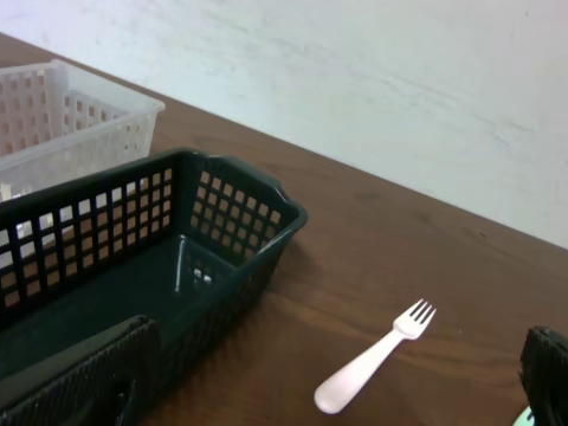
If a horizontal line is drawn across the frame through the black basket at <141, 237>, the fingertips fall below it.
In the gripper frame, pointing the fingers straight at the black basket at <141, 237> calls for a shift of 16.9 cm to the left and 8.4 cm down.
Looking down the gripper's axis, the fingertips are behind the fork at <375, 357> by 16.6 cm.
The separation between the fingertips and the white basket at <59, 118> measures 42.3 cm.
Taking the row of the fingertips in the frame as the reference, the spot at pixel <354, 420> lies below it.
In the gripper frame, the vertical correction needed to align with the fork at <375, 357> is 17.0 cm down.
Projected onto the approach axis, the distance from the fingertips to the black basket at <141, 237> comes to 21.4 cm.
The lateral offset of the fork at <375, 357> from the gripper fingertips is 3.0 cm to the right.
